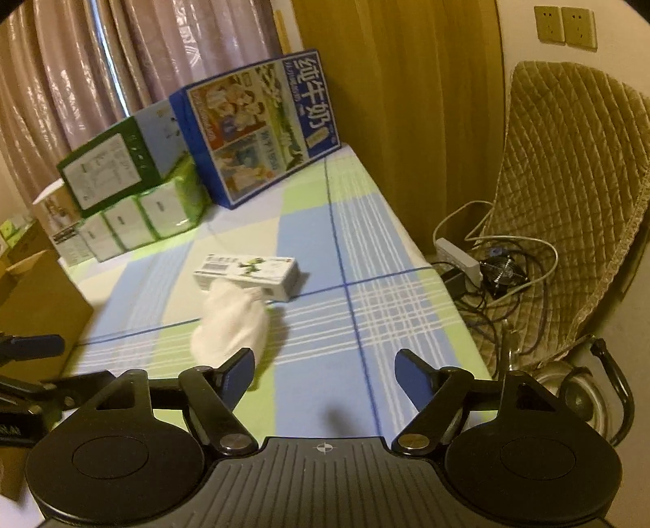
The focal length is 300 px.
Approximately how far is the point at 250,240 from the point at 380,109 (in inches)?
17.78

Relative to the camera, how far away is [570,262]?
47.1cm

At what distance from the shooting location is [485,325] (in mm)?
604

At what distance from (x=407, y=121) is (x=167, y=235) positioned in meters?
0.582

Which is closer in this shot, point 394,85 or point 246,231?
point 246,231

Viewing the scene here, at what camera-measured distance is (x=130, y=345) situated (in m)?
0.312

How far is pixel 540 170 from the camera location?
510mm

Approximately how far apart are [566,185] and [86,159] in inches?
35.08

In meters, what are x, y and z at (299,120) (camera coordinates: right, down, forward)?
(-0.047, -0.301, 0.514)

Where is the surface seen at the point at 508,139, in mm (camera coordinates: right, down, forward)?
(443, -340, 574)

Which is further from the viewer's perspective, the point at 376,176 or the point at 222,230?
the point at 376,176

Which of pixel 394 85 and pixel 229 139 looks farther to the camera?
pixel 394 85

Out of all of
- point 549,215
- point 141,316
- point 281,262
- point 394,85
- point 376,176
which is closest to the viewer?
point 281,262

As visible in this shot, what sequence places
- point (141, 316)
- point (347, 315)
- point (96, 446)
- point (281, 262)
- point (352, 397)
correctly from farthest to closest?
1. point (141, 316)
2. point (281, 262)
3. point (347, 315)
4. point (352, 397)
5. point (96, 446)

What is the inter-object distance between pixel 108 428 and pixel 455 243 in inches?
36.52

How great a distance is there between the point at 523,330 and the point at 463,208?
0.402 metres

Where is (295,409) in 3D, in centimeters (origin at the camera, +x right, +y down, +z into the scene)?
(-2.3, 10.1, 22.2)

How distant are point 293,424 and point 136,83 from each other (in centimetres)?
158.8

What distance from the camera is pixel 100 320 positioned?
361 millimetres

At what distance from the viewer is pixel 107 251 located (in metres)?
0.486

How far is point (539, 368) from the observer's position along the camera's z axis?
0.334m

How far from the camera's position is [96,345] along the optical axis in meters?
0.324

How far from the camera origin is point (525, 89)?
1.491 ft
